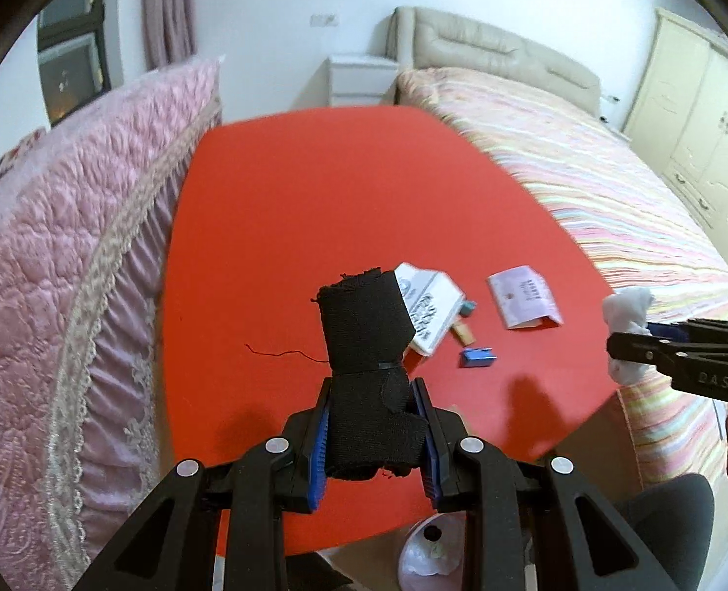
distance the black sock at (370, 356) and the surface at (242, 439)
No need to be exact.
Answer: 6 inches
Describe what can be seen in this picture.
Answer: A black gripper holds a piece of black fabric above a red surface with a white printed box, a crumpled pale printed item and a few small blue objects, while another gripper at the right holds something white and a bed with a striped cover stands behind.
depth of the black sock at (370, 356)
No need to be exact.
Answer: 4 inches
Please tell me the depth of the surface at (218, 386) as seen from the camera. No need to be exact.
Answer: 8 inches
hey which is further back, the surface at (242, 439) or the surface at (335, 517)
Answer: the surface at (242, 439)
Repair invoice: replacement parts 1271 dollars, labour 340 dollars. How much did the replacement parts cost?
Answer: 1271 dollars
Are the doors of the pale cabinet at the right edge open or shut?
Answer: Shut
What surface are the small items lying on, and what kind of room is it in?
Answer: They are on a bright red, flat surface in a bedroom.
